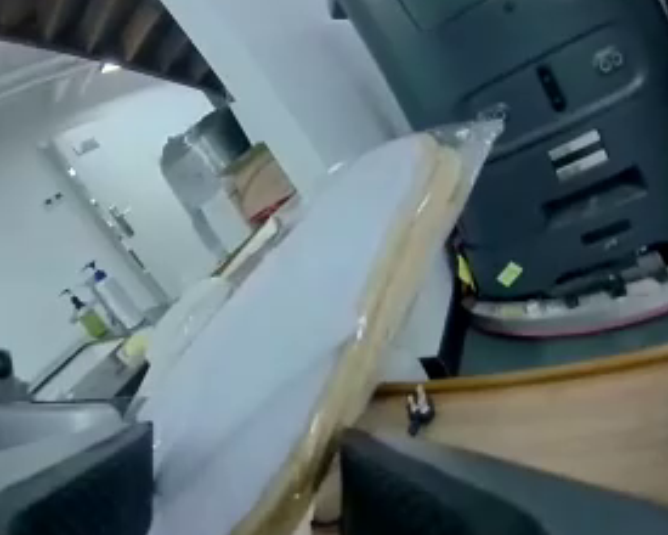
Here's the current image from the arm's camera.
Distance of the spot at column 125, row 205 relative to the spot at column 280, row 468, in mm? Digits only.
3704
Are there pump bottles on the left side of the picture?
Yes, there are two pump bottles on the left.
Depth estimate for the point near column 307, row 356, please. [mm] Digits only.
97
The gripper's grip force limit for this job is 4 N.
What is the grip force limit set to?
4 N
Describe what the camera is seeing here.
A tilted view of a room shows a large white item in clear plastic between dark gripper fingers, with a wooden surface, a big dark panel, pump bottles and a white door around it.
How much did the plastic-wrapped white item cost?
I can't tell its price from the photo.
